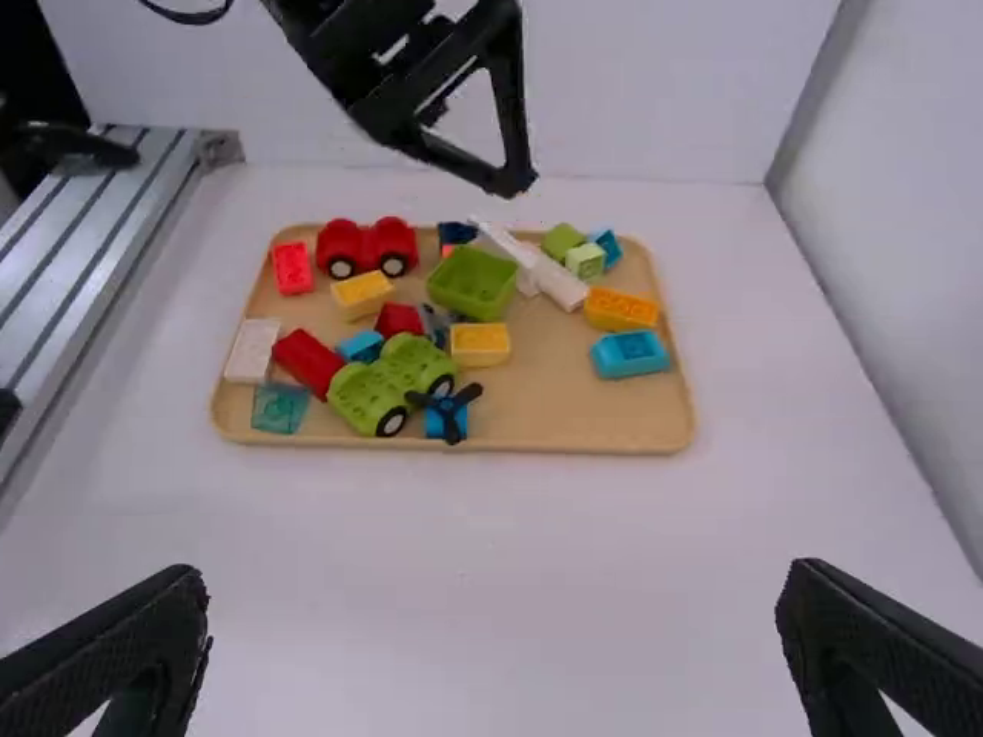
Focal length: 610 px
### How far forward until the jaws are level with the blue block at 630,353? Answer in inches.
15.5

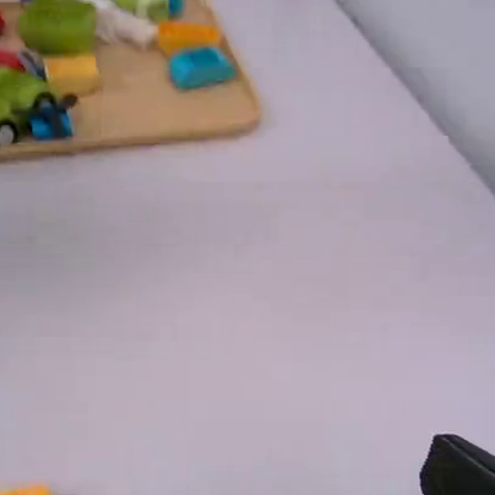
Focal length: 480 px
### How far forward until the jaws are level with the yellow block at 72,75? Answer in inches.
16.6

